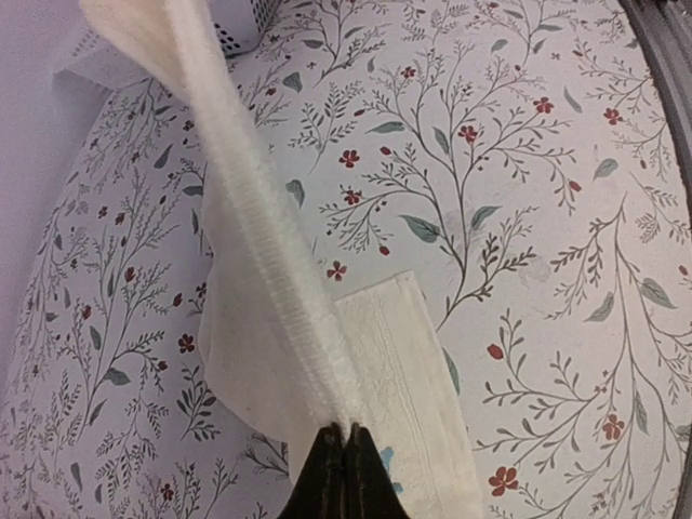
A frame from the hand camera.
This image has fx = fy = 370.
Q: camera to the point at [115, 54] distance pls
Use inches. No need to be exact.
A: 14 in
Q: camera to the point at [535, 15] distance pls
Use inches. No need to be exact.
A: 11 in
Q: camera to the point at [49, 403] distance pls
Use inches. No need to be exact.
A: 12 in
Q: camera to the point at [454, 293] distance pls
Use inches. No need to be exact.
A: 9 in
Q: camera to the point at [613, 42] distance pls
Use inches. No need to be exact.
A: 10 in
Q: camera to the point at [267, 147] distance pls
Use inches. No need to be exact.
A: 12 in
